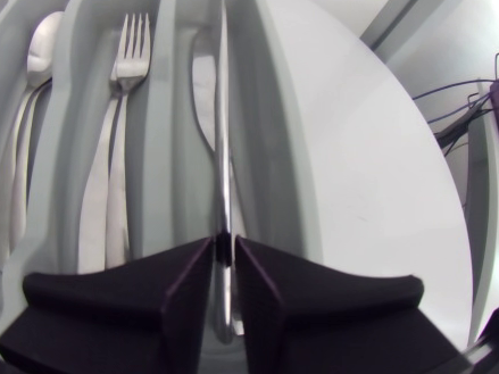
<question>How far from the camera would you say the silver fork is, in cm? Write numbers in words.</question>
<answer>sixteen centimetres</answer>
